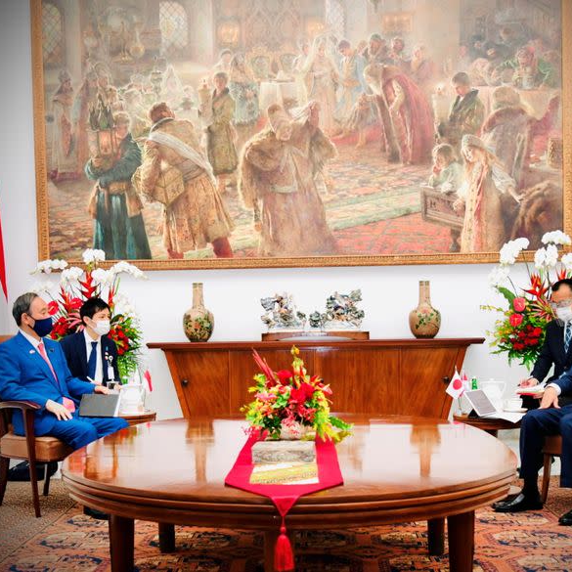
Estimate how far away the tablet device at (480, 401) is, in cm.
522.7
